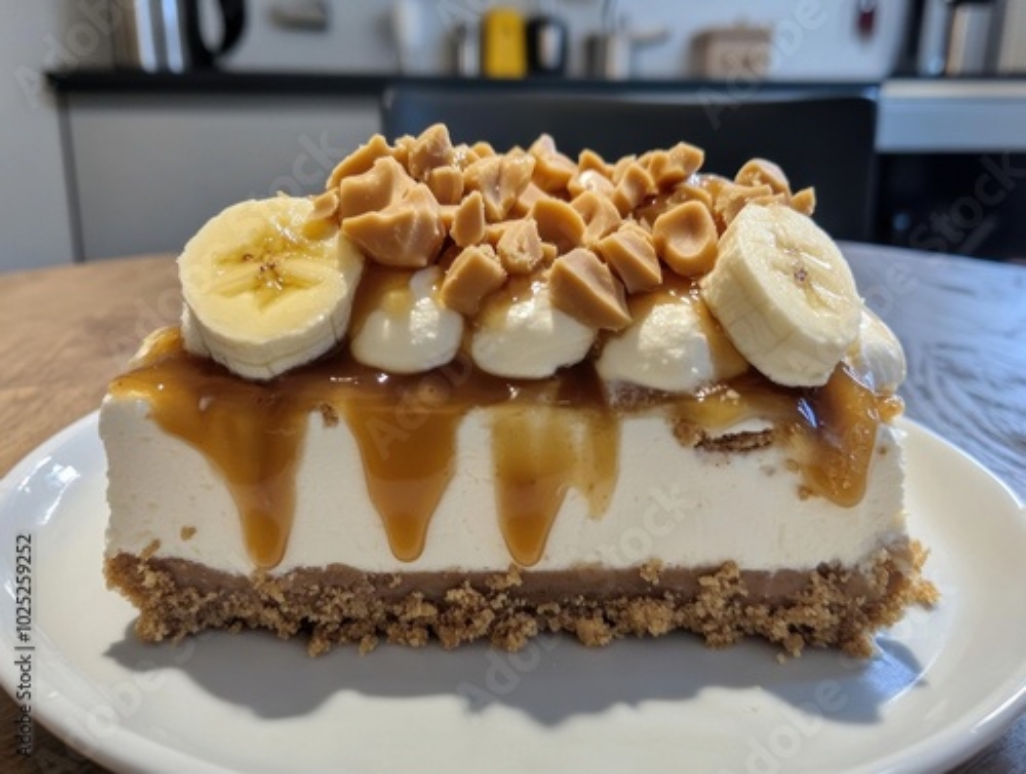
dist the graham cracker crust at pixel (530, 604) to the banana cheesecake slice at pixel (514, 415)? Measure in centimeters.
About 3.4 cm.

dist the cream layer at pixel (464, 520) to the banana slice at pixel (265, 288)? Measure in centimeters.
About 4.9 cm.

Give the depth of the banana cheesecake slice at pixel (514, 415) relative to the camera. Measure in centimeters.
About 23.9 cm.

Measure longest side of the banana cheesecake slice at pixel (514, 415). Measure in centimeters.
About 12.9 cm.

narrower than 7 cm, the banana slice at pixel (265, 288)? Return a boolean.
True

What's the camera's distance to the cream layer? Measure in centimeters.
About 24.7 cm.

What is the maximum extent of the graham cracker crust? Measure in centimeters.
About 13.5 cm.

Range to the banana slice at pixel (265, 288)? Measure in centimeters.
About 23.9 cm.

